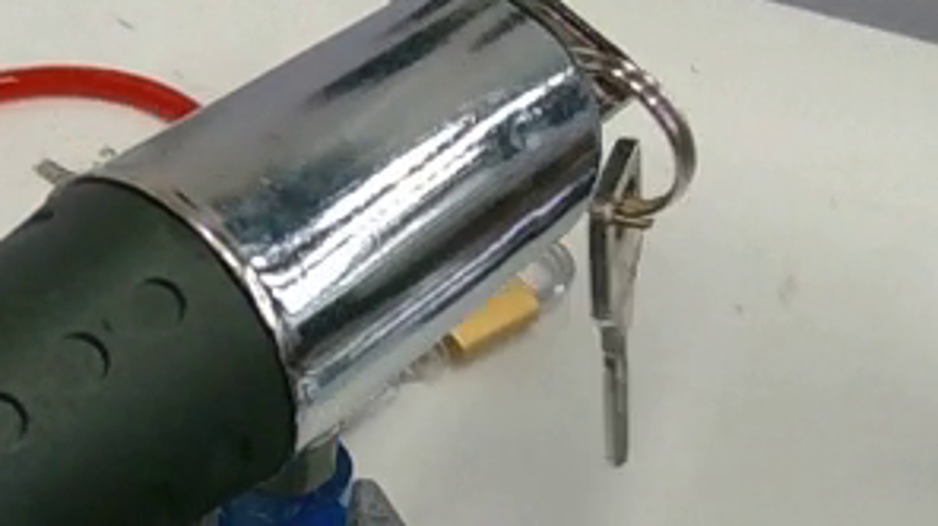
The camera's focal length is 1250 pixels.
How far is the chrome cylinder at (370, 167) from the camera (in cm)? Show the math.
True size ≈ 2.3 cm
Edge pixels: (289, 62), (476, 303)
Size in pixels = √((476 - 289)² + (303 - 62)²) = 305 px
Depth = focal length × true size / size in pixels = 1250 × 2.3 / 305 = 9.4 cm
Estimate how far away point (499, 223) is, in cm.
9.3
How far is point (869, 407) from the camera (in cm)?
45.4
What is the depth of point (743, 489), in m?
0.430
